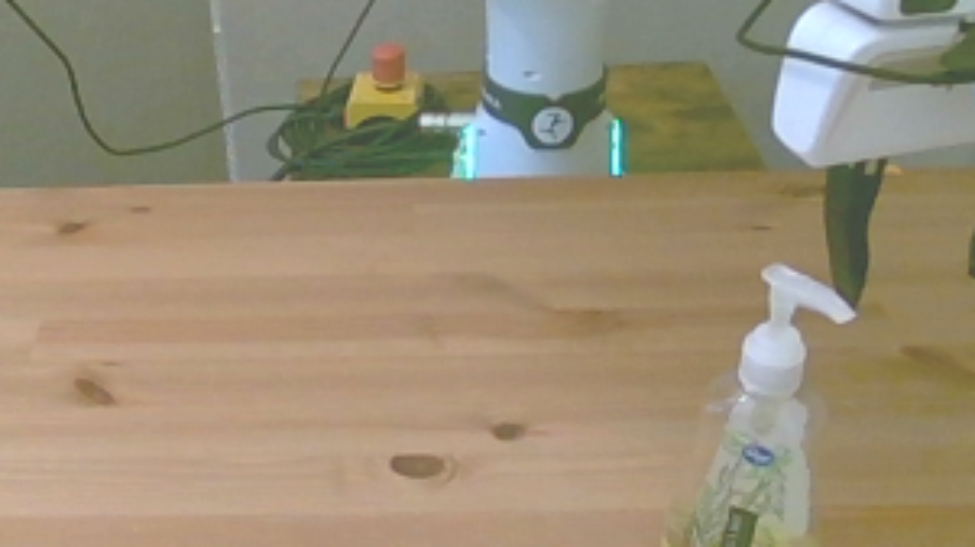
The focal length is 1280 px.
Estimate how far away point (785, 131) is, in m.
0.64
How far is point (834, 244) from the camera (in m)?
0.70
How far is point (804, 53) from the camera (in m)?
0.62
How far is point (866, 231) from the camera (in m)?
0.68
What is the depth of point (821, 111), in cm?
61.7
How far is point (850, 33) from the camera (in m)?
0.60
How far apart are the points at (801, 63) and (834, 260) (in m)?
0.13
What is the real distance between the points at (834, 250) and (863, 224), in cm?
3.2
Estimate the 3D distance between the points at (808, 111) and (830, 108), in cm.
1.1
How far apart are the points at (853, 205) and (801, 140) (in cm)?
6.2
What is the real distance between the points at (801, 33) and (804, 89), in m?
0.03
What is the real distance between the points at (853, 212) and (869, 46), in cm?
10.3
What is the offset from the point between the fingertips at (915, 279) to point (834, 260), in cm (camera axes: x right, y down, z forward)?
-5.1, -1.1, -1.3
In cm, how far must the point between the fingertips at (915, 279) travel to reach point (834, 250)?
5.7
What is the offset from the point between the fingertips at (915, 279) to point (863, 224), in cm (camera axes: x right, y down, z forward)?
-4.7, -2.9, -4.5
